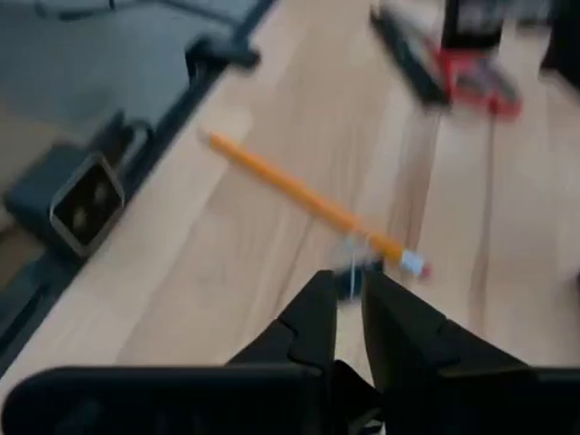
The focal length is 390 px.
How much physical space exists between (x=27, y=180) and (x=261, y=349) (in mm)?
181

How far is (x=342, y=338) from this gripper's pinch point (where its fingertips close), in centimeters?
11.6

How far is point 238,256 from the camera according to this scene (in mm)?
235

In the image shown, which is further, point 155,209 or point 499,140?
point 499,140

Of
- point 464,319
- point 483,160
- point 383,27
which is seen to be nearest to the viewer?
point 464,319

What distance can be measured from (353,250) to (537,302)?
0.118m

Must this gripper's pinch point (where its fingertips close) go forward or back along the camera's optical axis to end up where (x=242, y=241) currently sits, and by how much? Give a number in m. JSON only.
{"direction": "forward", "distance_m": 0.133}

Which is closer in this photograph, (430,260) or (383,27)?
(430,260)

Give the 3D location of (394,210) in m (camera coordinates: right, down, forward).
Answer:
(0.071, -0.005, 0.262)

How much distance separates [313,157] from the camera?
282 millimetres

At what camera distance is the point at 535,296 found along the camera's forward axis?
0.236 m

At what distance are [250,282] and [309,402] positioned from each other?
0.615 feet

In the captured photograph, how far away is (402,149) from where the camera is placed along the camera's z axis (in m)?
0.294

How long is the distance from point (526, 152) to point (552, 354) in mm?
161

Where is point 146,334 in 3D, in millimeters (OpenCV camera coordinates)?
(-75, 61, 208)

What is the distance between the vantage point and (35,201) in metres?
0.187

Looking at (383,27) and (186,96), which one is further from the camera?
(383,27)

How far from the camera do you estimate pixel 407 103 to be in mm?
322

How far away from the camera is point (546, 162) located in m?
0.299

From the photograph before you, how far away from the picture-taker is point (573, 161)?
302mm

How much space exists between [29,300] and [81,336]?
3.7cm

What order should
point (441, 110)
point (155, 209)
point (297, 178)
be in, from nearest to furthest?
point (155, 209), point (297, 178), point (441, 110)

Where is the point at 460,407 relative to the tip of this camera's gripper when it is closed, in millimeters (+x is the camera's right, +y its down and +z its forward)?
(5, 5, -62)

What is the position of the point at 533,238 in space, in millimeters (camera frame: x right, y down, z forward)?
(167, 14, 259)

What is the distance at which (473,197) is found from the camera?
0.900 ft

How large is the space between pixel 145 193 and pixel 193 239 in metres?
0.047

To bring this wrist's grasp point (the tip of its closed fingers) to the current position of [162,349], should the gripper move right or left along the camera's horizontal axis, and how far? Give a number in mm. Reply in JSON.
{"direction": "left", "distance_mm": 81}
